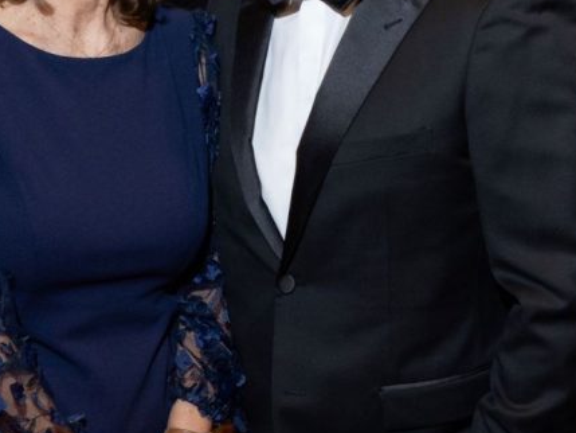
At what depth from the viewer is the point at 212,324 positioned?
73.1 inches

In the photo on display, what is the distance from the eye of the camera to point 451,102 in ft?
5.15

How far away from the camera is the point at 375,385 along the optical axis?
1669 millimetres

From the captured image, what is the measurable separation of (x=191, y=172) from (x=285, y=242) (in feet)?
0.76

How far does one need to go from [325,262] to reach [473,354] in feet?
0.76

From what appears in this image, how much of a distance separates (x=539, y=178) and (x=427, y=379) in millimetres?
300

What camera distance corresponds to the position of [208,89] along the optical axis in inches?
73.2

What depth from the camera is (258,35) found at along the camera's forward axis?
1786 mm

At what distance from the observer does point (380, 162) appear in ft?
5.20

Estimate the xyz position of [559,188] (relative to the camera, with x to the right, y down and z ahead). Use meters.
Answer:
(0.32, -0.03, 1.56)

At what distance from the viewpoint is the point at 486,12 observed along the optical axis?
157 centimetres

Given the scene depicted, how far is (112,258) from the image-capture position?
68.3 inches

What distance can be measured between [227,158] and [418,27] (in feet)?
1.08

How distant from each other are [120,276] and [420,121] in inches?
18.5

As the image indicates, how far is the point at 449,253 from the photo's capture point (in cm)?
163

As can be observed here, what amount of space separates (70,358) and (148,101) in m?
0.36

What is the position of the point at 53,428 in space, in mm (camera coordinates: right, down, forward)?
(-300, 269, 1686)

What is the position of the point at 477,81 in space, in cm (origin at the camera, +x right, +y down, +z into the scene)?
(22, -16, 156)
